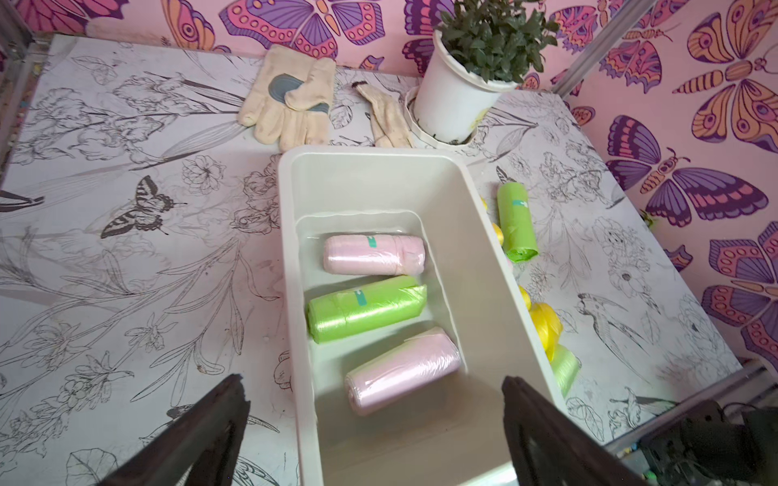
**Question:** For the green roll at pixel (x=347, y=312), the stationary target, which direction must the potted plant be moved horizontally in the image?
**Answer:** left

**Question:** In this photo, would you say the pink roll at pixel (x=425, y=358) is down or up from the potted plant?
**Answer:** down

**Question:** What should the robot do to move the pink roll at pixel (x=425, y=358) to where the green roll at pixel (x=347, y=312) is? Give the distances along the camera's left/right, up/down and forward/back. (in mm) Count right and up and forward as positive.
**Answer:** [-90, 49, -1]

